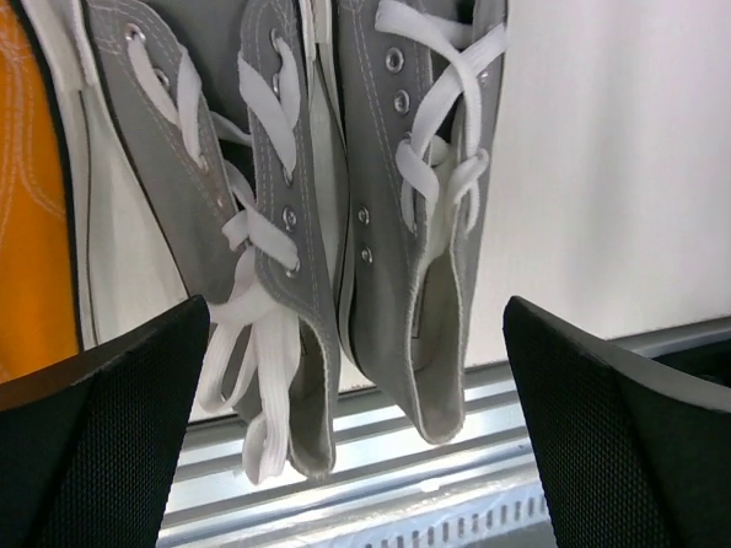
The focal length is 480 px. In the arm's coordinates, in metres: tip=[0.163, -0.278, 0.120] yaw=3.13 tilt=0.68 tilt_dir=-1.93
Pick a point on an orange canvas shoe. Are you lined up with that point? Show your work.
Orange canvas shoe: pixel (27, 329)
Where the gripper would land, going straight down: (327, 277)
Error right in the image: about -0.113 m
Error up in the image: about -0.018 m
Image right, in the arm's axes = (cos(yaw), sin(yaw)) = (cos(3.13), sin(3.13)) = (-1.000, 0.012)
Image up, in the arm's axes = (-sin(yaw), cos(yaw)) = (-0.012, -1.000)
Move = error right * image right + error up * image up = -0.113 * (-1.000, 0.012) + (-0.018) * (-0.012, -1.000) = (0.113, 0.017) m
Goal = tip + move = (0.163, -0.278) + (0.113, 0.017) = (0.276, -0.261) m
Length of the move = sqrt(0.113^2 + 0.017^2) = 0.114 m
Lined up (within 0.02 m)? 0.114 >= 0.02, so no
